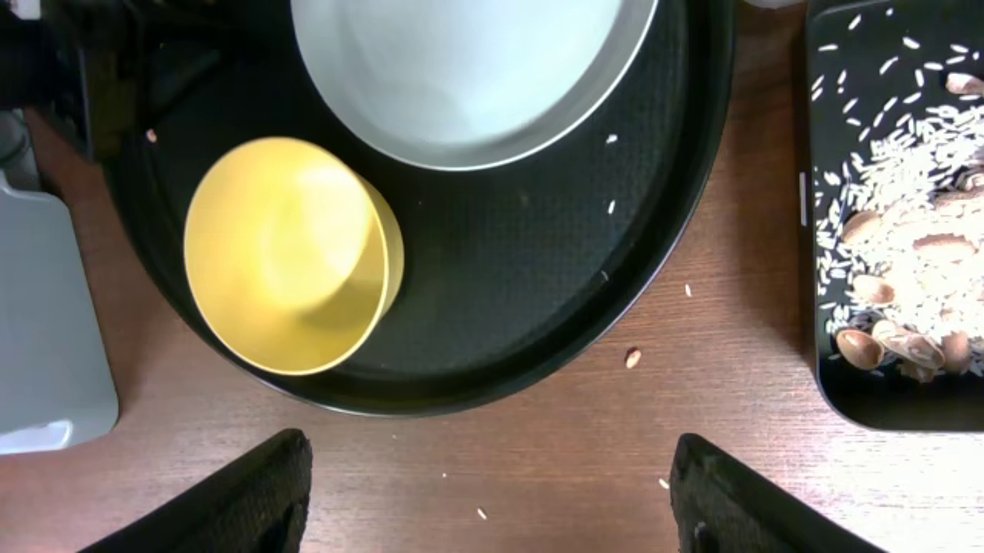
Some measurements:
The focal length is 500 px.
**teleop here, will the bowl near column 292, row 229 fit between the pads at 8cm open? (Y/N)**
N

